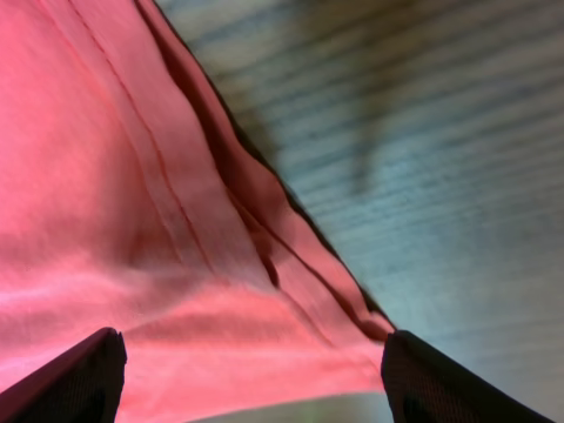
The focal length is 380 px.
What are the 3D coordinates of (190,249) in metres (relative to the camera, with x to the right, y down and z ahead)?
(-0.031, 0.013, 0.125)

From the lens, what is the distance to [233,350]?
15.8 centimetres

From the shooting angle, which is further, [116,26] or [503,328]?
[503,328]

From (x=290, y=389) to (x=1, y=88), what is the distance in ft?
0.55

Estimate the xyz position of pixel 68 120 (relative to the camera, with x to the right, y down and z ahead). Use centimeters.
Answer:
(-5.9, -2.5, 10.0)

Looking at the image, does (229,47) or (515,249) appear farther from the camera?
(515,249)

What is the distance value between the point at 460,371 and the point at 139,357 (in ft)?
0.46

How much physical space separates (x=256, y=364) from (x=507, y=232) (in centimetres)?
11.2

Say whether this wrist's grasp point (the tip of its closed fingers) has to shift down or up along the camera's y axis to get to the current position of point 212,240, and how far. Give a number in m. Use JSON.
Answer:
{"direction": "up", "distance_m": 0.025}

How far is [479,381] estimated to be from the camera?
0.225 feet

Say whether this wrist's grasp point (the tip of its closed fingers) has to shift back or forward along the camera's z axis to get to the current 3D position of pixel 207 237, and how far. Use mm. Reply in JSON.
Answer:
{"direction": "forward", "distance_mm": 28}

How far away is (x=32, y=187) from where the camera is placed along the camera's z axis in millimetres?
115

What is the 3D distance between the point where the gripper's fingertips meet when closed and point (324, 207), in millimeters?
47

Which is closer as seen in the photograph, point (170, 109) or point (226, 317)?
point (170, 109)

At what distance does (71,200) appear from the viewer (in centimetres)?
11.6

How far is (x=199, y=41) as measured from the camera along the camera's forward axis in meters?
0.09

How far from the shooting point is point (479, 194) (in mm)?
111

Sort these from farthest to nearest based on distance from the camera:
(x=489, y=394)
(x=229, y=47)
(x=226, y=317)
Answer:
(x=226, y=317) → (x=229, y=47) → (x=489, y=394)

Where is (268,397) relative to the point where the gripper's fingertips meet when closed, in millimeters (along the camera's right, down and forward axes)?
(1, 59, 97)

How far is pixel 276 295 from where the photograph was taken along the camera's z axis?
139 millimetres

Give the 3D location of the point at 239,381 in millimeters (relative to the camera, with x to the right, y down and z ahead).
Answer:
(-21, 82, 182)

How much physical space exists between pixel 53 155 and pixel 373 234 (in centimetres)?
10.0

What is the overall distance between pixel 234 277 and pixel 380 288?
2.06 inches

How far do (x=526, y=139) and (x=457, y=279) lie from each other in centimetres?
5.4

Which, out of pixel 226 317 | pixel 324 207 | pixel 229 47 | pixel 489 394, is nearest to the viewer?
pixel 489 394

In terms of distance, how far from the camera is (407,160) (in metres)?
0.10

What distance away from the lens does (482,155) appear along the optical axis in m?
0.10
